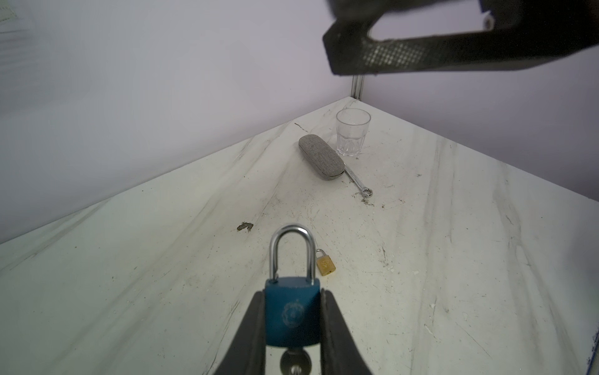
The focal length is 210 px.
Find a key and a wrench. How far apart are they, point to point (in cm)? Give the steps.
Key: pixel (295, 360), depth ~ 9.1 cm
Wrench: pixel (358, 181), depth ~ 48.2 cm
Gap in the image plane ~ 16.6 cm
Depth gap = 48.2 - 9.1 = 39.1 cm
Straight-line distance = sqrt(gap in the image plane**2 + depth gap**2) = sqrt(16.6**2 + 39.1**2) = 42.5 cm
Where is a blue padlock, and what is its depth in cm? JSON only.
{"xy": [292, 312], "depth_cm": 8.9}
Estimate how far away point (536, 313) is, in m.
0.291
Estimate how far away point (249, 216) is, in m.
0.437
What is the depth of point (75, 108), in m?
0.413
